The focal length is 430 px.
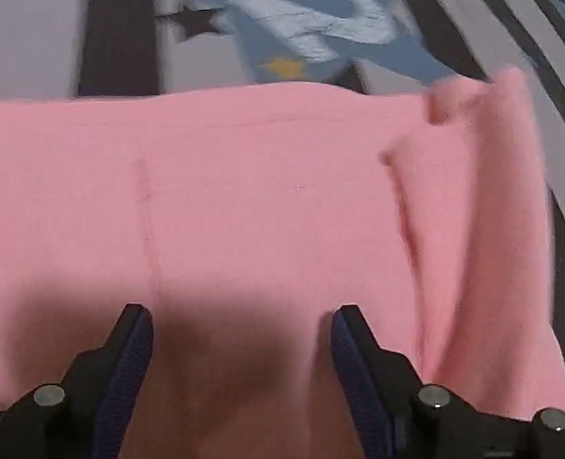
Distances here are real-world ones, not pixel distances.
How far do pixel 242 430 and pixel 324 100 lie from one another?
11.6 centimetres

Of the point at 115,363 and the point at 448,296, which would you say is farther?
the point at 448,296

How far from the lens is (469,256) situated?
0.452ft

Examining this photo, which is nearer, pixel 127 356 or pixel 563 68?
pixel 127 356

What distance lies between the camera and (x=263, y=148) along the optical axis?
136 mm

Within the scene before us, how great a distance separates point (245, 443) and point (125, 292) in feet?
0.172

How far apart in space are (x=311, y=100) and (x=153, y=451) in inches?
4.99

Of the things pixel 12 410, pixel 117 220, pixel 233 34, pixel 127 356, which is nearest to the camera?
pixel 12 410

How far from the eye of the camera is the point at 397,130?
15.6 centimetres

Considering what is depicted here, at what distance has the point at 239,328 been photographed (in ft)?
0.372

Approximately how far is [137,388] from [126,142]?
0.247ft

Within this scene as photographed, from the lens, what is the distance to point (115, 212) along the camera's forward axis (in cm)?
11.6

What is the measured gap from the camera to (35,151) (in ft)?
0.379

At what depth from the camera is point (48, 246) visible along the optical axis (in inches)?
4.22

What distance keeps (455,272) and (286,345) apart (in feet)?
0.210

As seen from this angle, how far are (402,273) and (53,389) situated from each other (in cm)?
10.5

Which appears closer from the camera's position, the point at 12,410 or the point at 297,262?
the point at 12,410

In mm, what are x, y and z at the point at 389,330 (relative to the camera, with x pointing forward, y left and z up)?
(124, -33, -31)

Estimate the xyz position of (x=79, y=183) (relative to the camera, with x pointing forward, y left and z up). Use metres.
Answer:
(0.116, 0.061, 0.013)

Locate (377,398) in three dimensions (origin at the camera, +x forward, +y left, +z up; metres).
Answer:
(0.082, -0.020, -0.035)

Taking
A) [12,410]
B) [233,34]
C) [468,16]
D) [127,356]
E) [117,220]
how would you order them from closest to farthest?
[12,410], [127,356], [117,220], [233,34], [468,16]

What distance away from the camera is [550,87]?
231mm

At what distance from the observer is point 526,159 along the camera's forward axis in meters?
0.141
